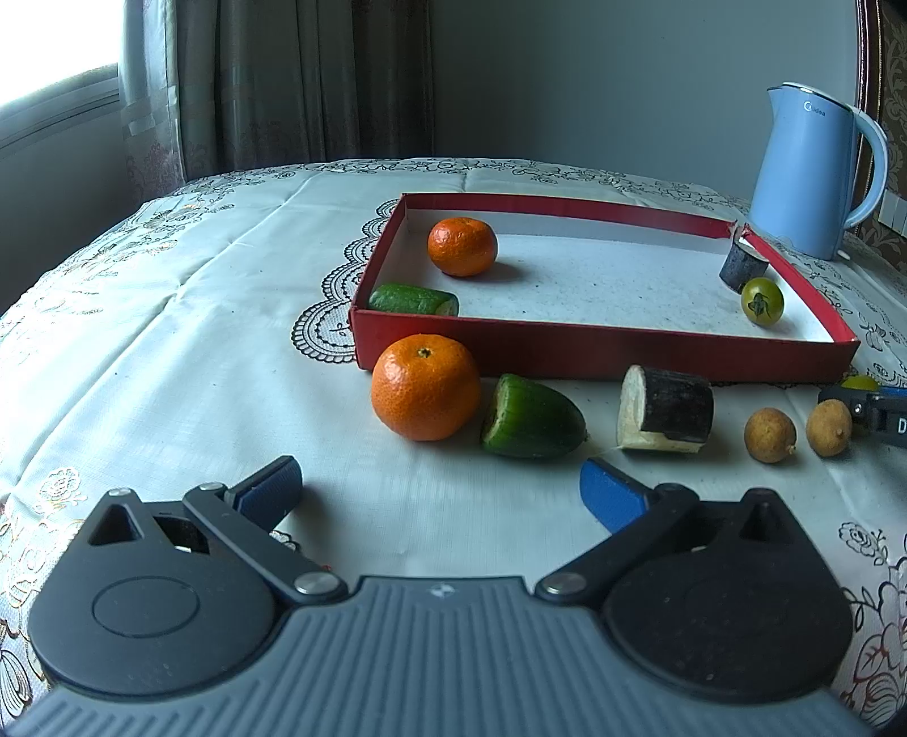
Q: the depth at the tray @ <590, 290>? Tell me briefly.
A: It's roughly 259 mm from the lens.
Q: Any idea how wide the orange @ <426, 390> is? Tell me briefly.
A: Best guess: 40 mm.
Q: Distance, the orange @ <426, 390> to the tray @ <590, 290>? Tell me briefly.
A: Best guess: 159 mm.
